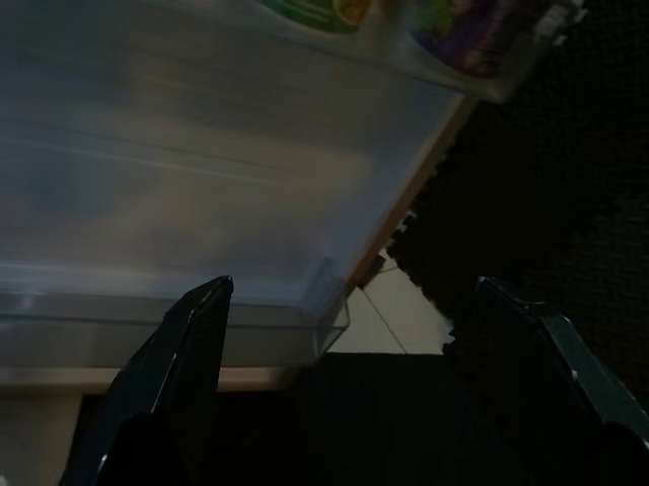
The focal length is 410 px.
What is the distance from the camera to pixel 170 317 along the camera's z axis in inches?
3.30

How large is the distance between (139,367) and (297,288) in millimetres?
422

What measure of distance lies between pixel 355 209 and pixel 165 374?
0.356 metres

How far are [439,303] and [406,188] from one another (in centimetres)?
73.9

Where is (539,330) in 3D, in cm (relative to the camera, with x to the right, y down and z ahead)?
(4.3, 1.7, 8.0)

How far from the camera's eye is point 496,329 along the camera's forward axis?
9.5cm

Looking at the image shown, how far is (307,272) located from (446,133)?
0.224m

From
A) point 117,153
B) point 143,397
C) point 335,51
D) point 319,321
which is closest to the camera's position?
point 143,397

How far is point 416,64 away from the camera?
0.232m

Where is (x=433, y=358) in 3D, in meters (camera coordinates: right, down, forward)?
(0.256, 0.263, 0.936)

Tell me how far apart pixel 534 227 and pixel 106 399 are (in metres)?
0.983

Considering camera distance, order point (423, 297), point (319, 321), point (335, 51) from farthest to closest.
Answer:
point (423, 297), point (319, 321), point (335, 51)

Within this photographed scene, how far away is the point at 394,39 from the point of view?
0.223m

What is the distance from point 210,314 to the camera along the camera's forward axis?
90 mm

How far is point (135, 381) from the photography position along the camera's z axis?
69mm

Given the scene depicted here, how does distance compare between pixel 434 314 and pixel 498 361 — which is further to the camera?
pixel 434 314

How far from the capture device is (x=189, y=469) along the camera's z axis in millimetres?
72

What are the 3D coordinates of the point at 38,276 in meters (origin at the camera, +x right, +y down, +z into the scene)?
(-0.281, 0.032, 0.400)

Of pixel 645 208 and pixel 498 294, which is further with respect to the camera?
pixel 645 208

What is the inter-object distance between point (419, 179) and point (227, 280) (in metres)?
0.301

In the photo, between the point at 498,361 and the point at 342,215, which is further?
the point at 342,215

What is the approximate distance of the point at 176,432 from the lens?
68 millimetres

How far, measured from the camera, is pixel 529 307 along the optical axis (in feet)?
0.283
